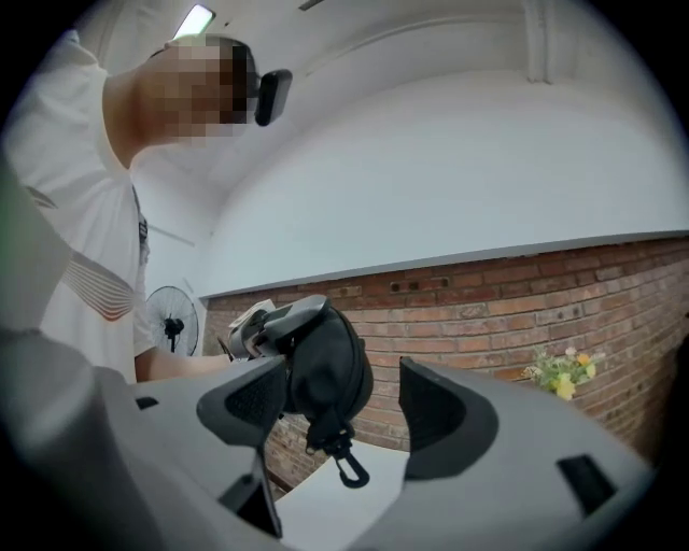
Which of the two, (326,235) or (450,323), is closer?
(450,323)

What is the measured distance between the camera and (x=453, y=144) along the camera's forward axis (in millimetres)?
515

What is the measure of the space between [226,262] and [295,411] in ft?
5.13

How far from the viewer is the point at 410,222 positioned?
0.54m

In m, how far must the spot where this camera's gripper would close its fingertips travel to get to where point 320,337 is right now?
0.05

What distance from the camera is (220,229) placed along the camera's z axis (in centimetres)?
174.2

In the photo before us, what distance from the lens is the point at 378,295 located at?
0.68 meters

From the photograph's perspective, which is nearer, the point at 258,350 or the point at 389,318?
the point at 258,350

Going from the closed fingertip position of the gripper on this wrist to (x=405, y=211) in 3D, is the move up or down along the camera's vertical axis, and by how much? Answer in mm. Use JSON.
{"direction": "up", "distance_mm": 306}

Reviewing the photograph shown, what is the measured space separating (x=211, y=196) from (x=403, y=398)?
9.738 feet

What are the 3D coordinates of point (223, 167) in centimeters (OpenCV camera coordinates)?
(-163.1, -151.9, 166.1)

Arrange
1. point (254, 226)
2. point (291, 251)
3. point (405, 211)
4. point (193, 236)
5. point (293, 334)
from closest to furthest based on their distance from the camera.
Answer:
point (293, 334) < point (405, 211) < point (291, 251) < point (254, 226) < point (193, 236)

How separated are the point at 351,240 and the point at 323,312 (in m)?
0.54

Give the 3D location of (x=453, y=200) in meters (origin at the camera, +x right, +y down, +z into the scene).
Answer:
(0.388, -0.274, 0.476)

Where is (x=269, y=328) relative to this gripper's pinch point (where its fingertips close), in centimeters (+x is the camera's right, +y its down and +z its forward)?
(-7.1, 0.0, 5.4)

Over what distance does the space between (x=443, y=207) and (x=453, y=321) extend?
0.41m

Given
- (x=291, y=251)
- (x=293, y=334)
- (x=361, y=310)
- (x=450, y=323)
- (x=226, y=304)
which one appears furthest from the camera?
(x=226, y=304)

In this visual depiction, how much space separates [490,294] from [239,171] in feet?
9.16

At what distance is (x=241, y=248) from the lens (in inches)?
47.07

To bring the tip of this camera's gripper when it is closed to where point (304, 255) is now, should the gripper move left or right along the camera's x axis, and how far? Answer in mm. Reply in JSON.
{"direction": "left", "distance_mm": 183}

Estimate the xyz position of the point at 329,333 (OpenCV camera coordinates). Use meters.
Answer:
(-0.013, 0.052, 0.150)

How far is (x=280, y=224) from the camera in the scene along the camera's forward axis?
969mm

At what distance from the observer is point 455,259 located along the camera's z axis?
0.48 meters

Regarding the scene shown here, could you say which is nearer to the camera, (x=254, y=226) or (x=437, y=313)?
(x=437, y=313)

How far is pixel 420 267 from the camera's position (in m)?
0.56

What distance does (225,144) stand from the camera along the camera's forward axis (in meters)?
1.37

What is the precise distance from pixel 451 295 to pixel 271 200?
131.9cm
